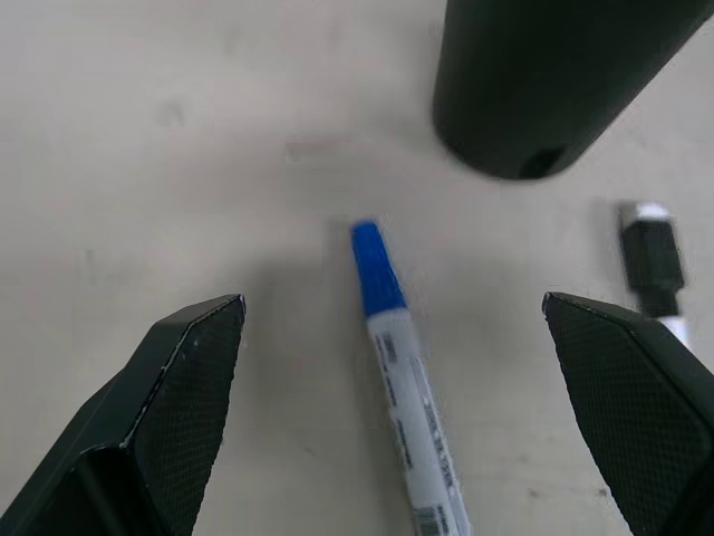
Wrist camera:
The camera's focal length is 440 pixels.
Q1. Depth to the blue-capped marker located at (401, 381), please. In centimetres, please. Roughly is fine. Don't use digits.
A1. Thirteen centimetres

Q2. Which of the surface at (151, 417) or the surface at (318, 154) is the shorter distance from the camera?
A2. The surface at (151, 417)

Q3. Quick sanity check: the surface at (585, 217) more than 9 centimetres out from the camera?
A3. Yep

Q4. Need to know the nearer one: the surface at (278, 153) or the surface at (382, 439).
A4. The surface at (382, 439)

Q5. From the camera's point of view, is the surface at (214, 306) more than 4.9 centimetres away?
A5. Yep

